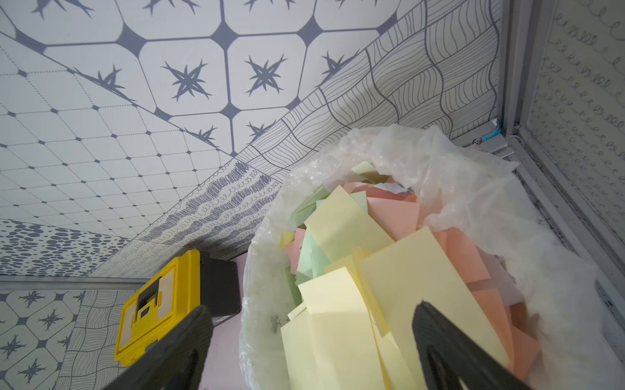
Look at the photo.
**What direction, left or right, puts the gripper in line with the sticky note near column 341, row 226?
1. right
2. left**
1.

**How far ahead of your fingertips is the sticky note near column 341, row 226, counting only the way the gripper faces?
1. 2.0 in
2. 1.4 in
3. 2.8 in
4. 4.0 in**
4.

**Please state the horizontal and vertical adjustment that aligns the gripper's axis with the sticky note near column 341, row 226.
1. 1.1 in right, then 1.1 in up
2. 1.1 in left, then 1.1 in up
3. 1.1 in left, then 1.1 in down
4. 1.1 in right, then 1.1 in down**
4.

